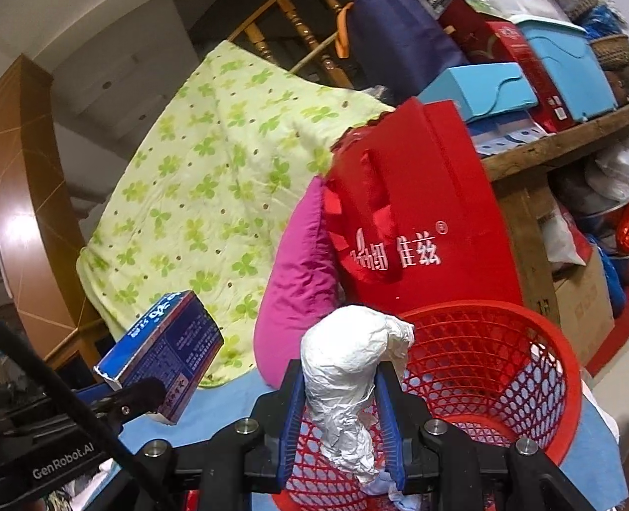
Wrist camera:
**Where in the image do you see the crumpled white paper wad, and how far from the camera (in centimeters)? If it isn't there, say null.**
[346, 384], 11 centimetres

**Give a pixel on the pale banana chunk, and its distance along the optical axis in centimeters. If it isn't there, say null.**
null

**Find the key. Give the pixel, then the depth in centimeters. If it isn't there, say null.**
null

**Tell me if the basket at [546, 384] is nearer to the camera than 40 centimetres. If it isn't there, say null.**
yep

